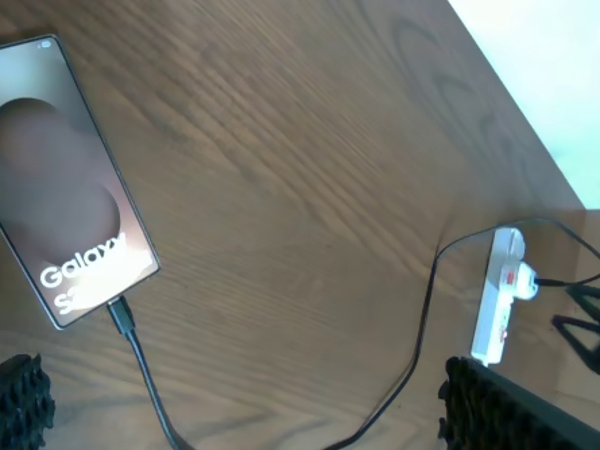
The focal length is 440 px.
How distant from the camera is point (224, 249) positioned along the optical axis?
1.142 feet

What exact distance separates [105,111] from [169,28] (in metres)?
0.079

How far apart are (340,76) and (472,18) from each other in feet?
0.923

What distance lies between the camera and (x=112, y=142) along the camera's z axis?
0.913 feet

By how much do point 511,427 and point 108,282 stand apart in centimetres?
24.6

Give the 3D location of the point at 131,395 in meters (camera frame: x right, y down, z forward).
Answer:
(-0.118, 0.120, 0.295)

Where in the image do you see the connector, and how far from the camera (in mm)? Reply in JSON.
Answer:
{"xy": [119, 311], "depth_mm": 280}

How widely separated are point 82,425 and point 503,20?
0.659 metres

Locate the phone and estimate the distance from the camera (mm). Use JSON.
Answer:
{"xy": [37, 174], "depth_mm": 238}

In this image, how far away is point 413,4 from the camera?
527 mm

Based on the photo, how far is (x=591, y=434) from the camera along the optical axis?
2.76 inches

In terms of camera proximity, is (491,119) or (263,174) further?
(491,119)

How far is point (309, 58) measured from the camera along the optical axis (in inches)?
16.05

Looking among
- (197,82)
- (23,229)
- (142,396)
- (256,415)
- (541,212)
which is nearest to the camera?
(23,229)

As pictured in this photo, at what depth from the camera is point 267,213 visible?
0.380 m

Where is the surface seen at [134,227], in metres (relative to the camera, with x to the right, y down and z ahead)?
(-0.110, 0.001, 0.280)

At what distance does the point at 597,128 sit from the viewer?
0.790 metres

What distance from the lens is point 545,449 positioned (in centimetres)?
7.4

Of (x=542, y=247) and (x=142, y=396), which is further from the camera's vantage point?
(x=542, y=247)
